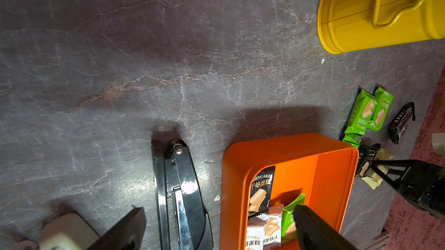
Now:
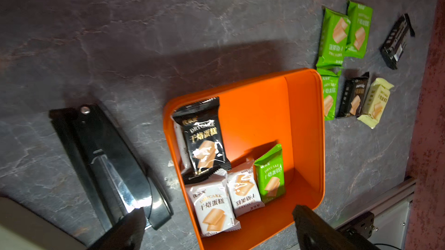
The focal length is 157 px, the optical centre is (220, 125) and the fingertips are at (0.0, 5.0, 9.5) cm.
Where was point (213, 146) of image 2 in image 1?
[263, 194]
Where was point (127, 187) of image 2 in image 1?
[187, 220]
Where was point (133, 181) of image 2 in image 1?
[193, 216]
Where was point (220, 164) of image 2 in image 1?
[263, 209]
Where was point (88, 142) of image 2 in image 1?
[171, 178]
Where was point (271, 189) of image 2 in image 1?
[289, 232]
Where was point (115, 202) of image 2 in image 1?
[174, 233]
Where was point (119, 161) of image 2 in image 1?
[189, 197]
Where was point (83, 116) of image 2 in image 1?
[175, 155]
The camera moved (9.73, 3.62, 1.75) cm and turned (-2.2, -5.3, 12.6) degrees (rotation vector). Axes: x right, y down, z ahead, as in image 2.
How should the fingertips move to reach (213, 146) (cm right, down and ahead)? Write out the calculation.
In image 1: (263, 194)
Lens distortion: small
With the camera's turn undone = (263, 194) rotated by (2.2, 5.3, -12.6) degrees = (292, 176)
Shift in x = 292 − 213 = 79 px
Pixels from centre = 292 − 220 = 72 px
Depth = (focal length × move right − pixels from centre × move ahead) / shift = (157 × 9.73 − 72 × 1.75) / 79 = (1527.61 − 126) / 79 = 1401.61 / 79 = 17.7 cm
Right of the camera ≈ -0.8 cm
Down from the camera ≈ 2.2 cm
Offset = (right, down, depth) − fingertips = (-0.8, 2.2, 17.7) − (0.0, 5.0, 9.5) = (-0.8, -2.8, 8.2) cm
Between the fingers? no
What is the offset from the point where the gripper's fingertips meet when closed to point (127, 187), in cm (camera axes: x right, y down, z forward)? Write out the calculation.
In image 1: (187, 220)
Lens distortion: small
With the camera's turn undone = (187, 220) rotated by (2.2, 5.3, -12.6) degrees = (222, 214)
Shift in x = 222 − 127 = 95 px
Pixels from centre = 222 − 220 = 2 px
Depth = (focal length × move right − pixels from centre × move ahead) / shift = (157 × 9.73 − 2 × 1.75) / 95 = (1527.61 − 3.5) / 95 = 1524.11 / 95 = 16.0 cm
Right of the camera ≈ -9.4 cm
Down from the camera ≈ 5.9 cm
Offset = (right, down, depth) − fingertips = (-9.4, 5.9, 16.0) − (0.0, 5.0, 9.5) = (-9.4, 0.9, 6.5) cm
Between the fingers? no
